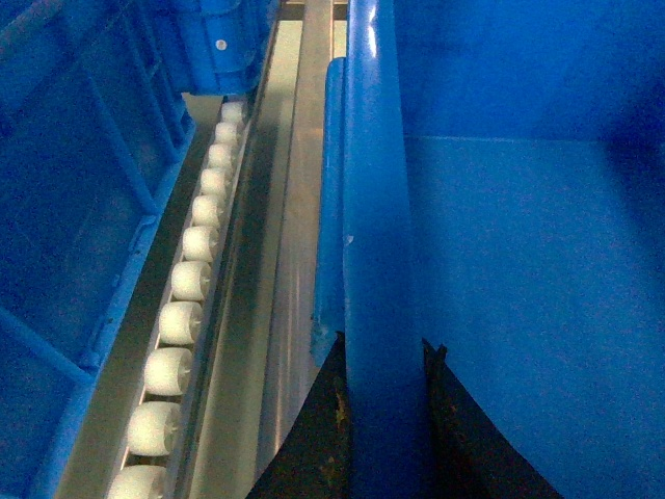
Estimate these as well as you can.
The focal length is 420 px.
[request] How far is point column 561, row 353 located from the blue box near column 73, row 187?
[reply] Looks like 302mm.
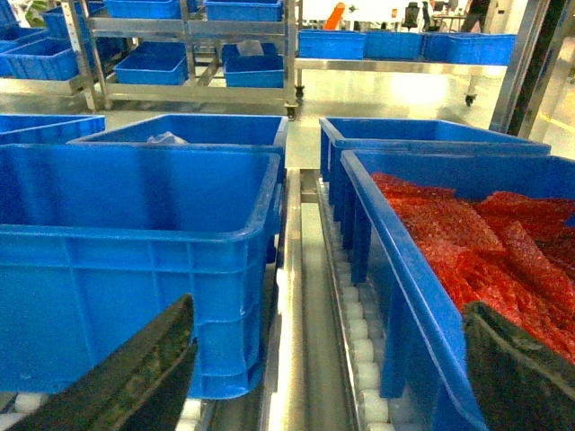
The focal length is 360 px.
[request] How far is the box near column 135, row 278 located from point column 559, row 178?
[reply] Looks like 623mm.
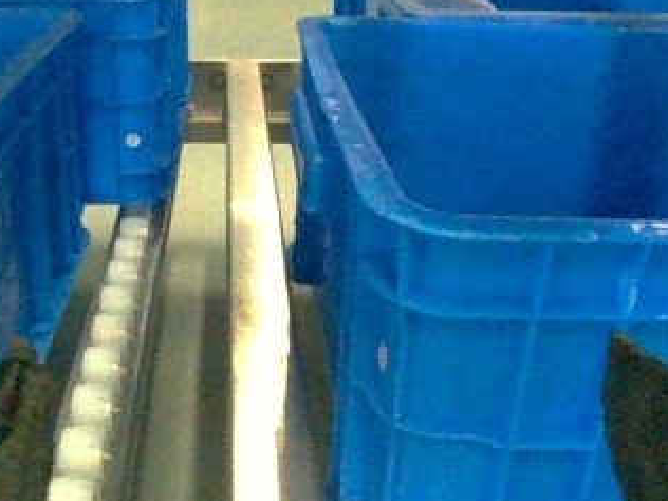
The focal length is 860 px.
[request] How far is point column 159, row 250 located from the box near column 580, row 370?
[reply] Looks like 407mm.
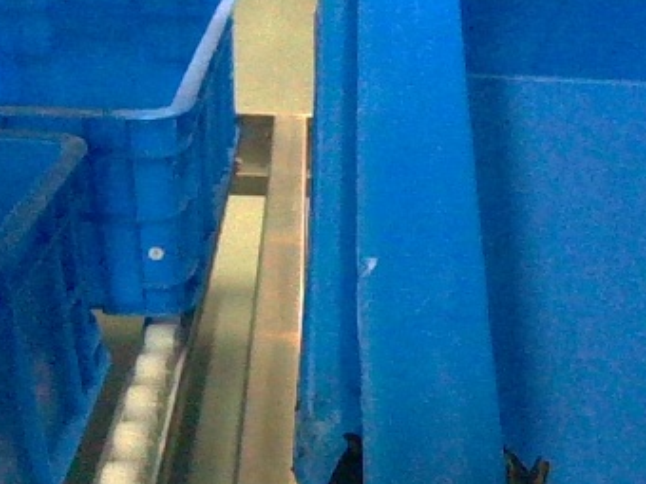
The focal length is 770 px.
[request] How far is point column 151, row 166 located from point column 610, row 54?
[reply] Looks like 309mm.
